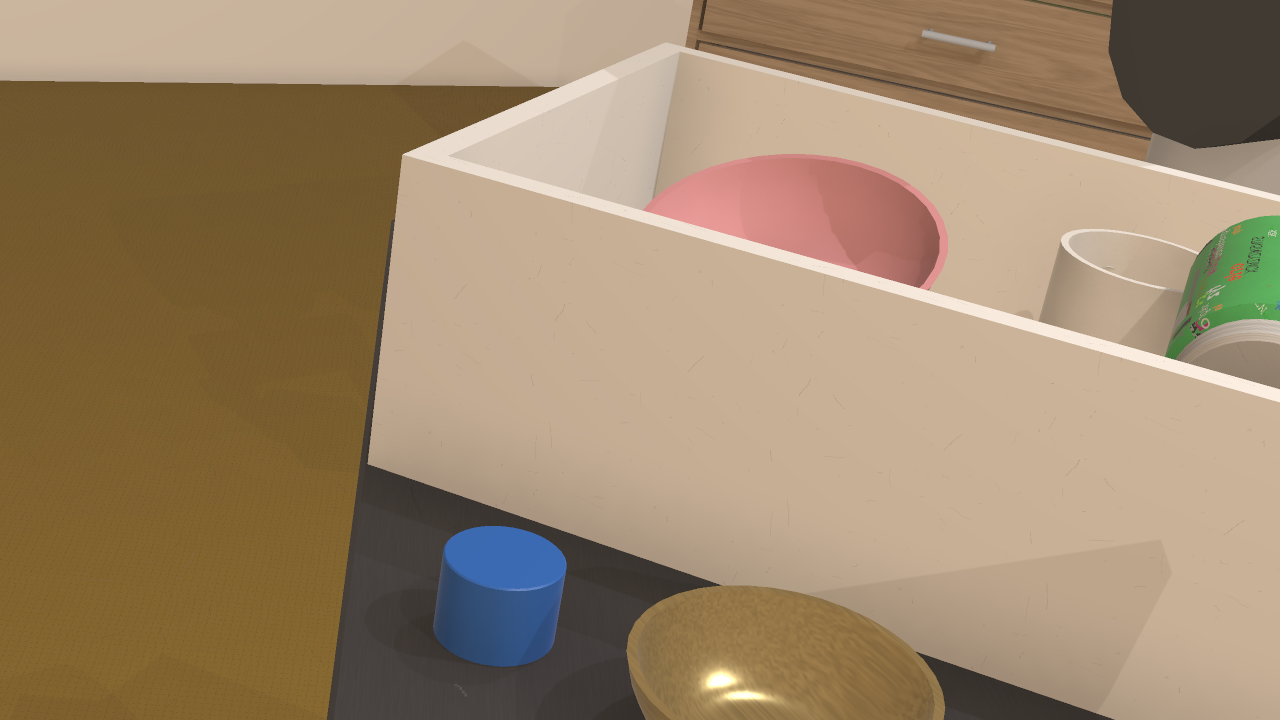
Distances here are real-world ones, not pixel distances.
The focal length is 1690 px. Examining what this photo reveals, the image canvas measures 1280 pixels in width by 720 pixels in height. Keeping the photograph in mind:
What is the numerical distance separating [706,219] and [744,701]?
0.22 meters

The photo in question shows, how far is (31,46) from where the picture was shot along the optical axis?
3.41 meters

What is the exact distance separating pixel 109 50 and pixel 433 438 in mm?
3129

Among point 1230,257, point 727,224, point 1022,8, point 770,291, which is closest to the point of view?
point 770,291

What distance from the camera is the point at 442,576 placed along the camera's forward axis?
20.55 inches

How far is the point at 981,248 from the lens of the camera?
77.3cm

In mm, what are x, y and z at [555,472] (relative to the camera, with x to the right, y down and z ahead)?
(-30, 40, 598)

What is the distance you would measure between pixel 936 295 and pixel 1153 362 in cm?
6.9

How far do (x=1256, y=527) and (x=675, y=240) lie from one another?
0.659 ft

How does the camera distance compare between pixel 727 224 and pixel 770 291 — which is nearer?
pixel 770 291

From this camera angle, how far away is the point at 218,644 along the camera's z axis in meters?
1.76

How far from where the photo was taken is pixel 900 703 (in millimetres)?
504

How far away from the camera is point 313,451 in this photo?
2182 millimetres

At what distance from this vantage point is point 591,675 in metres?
0.52

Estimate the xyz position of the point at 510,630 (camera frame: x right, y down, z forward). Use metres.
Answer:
(-0.039, 0.082, 0.515)

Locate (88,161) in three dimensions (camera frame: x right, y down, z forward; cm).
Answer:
(-99.4, -35.8, 305.3)

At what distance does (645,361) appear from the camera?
0.57 metres

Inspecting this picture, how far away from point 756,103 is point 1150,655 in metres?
0.35

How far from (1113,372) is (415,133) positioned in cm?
312.5

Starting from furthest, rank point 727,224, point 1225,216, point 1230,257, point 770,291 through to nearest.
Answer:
point 1225,216, point 727,224, point 1230,257, point 770,291

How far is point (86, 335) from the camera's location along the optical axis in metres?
2.39

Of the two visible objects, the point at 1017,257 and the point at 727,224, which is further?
the point at 1017,257

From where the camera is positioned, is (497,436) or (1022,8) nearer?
(497,436)
